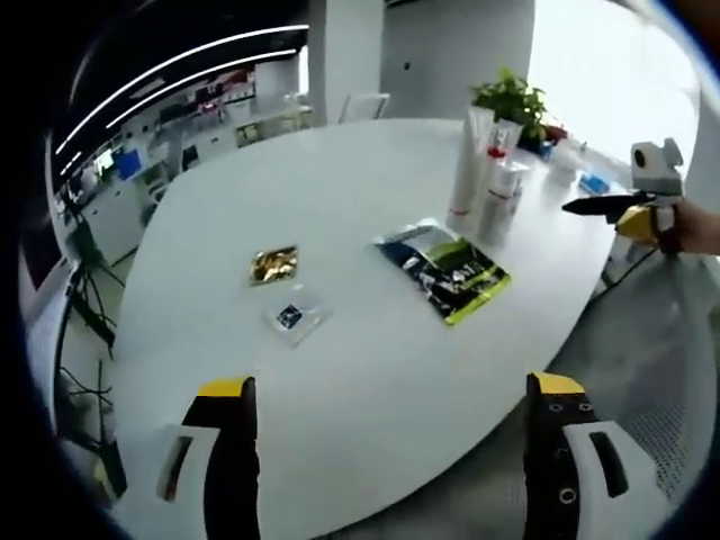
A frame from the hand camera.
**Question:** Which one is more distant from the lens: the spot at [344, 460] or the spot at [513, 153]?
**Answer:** the spot at [513, 153]

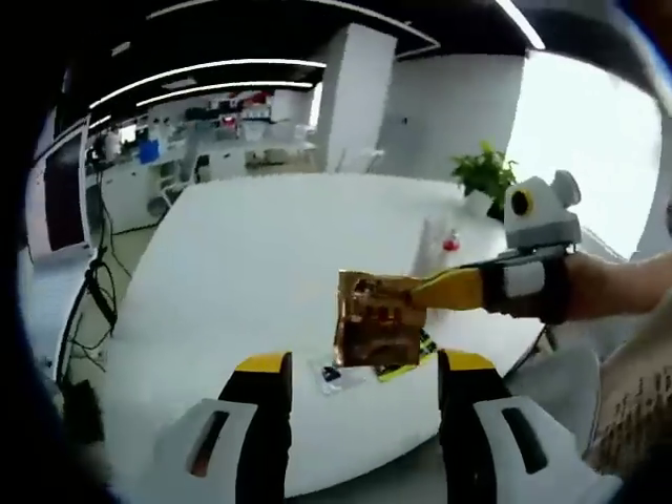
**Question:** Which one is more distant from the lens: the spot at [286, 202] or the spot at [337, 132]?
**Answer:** the spot at [337, 132]

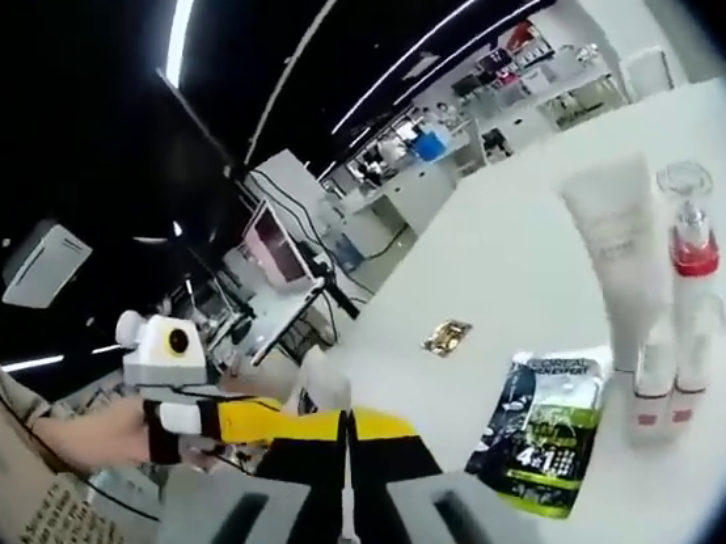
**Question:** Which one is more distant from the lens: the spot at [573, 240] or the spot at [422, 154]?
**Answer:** the spot at [422, 154]

